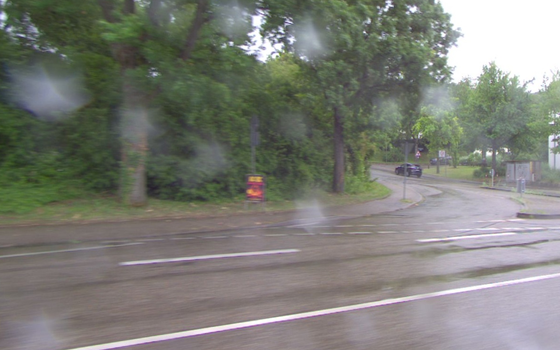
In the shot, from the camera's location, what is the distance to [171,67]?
14.0m

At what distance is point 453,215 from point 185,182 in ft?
31.7

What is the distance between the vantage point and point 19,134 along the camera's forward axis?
16.2 m

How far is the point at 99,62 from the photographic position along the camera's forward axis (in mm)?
17179

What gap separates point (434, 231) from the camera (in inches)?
424

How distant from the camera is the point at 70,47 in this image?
20.0 m

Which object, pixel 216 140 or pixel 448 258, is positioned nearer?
pixel 448 258

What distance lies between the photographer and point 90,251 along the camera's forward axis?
16.8 metres

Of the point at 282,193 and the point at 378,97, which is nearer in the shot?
the point at 282,193

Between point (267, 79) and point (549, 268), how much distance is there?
20.8 m

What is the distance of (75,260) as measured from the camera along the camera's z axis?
54.8ft

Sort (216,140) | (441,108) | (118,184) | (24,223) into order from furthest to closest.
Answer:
(441,108), (216,140), (118,184), (24,223)

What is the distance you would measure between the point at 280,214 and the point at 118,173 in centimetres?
514

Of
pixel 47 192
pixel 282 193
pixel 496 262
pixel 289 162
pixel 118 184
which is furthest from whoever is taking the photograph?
pixel 289 162

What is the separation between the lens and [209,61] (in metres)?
16.4

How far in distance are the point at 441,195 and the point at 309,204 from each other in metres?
44.5

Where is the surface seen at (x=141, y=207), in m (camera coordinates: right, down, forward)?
(-4.15, 0.95, 14.64)

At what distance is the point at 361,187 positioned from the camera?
89.9 feet

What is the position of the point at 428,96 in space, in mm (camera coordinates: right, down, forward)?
(7257, -3670, 21974)

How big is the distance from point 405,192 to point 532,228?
17212 mm

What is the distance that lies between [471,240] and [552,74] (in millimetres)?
44128

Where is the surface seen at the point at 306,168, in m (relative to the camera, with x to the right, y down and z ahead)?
(1.15, -0.27, 20.08)

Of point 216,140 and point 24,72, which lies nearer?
point 24,72
